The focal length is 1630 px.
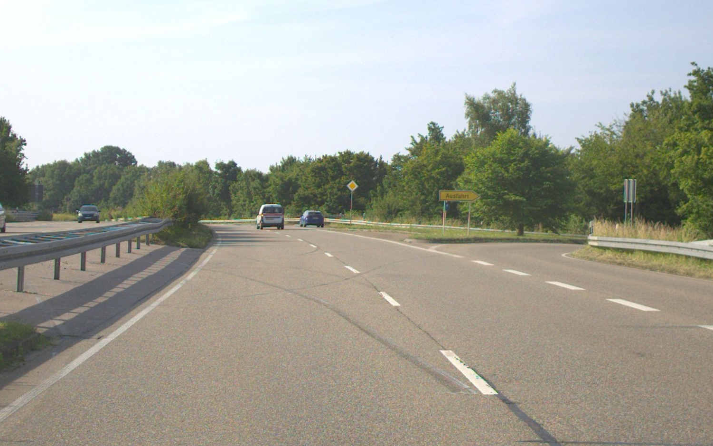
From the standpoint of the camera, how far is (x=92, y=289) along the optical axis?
2646cm

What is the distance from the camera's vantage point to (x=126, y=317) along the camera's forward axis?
21582mm

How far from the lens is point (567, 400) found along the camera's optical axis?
12724mm

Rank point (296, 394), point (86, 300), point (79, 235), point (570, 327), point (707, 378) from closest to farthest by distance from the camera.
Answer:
point (296, 394) < point (707, 378) < point (570, 327) < point (86, 300) < point (79, 235)

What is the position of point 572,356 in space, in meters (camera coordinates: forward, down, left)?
(16.42, 1.34, -2.18)

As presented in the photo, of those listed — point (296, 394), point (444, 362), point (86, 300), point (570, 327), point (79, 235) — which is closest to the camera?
point (296, 394)

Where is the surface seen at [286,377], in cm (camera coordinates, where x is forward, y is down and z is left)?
(1427, 134, 61)

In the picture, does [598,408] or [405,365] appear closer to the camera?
[598,408]

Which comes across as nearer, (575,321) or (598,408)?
(598,408)

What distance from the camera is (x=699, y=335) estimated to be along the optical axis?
19.2m

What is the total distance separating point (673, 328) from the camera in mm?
20196

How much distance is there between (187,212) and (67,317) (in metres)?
42.1

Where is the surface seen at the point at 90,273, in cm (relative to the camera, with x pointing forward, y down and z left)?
(3109, 96, 509)

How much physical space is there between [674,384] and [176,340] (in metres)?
6.25

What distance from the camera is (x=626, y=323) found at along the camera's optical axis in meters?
21.2

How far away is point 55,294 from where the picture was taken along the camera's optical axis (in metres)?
24.4

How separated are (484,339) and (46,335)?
4.91m

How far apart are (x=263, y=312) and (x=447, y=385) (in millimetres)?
9052

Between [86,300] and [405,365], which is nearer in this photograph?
[405,365]

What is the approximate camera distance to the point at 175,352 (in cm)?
1669

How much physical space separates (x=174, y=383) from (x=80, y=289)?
12617 mm

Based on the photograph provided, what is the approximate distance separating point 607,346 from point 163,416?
7.21 metres

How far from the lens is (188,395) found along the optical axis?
12859 mm
